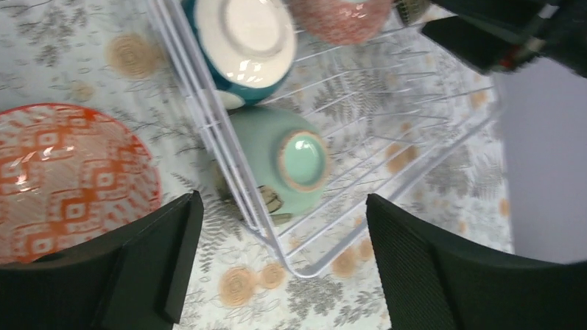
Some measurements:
The lateral move that lines the hand up with the patterned bowl at (67,177) is 162 mm to the left.
The fingertips would draw even with the smooth pale green bowl at (283,146) after a forward move of 88 mm.
Ignoring sideways offset, the patterned bowl at (67,177) is ahead of the fingertips along the approach axis by 58 mm.
